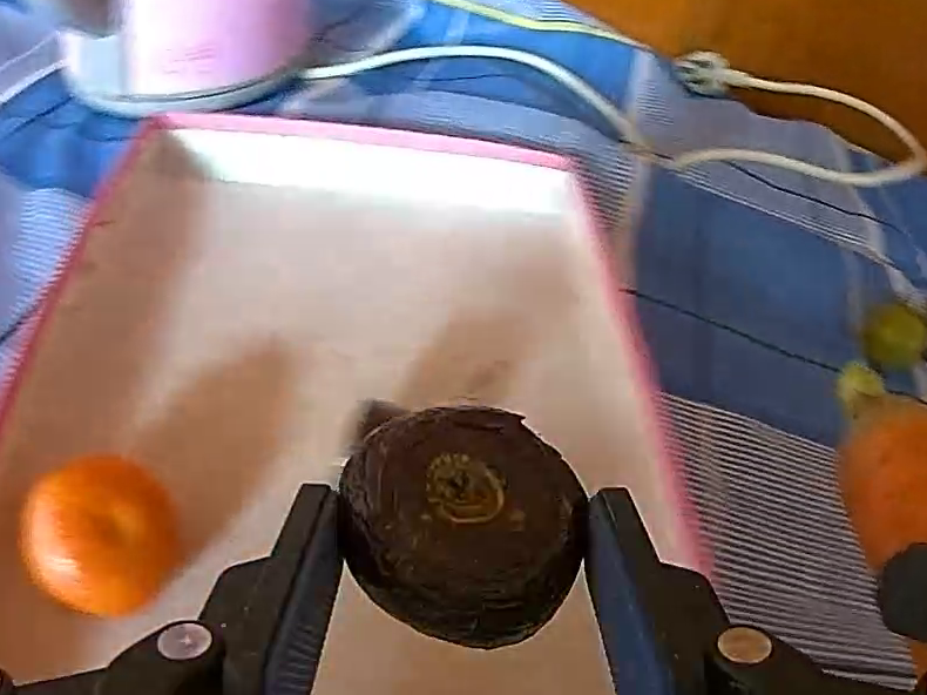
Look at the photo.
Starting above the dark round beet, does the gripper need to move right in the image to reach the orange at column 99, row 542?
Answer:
no
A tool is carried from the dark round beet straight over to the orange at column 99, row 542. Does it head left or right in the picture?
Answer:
left
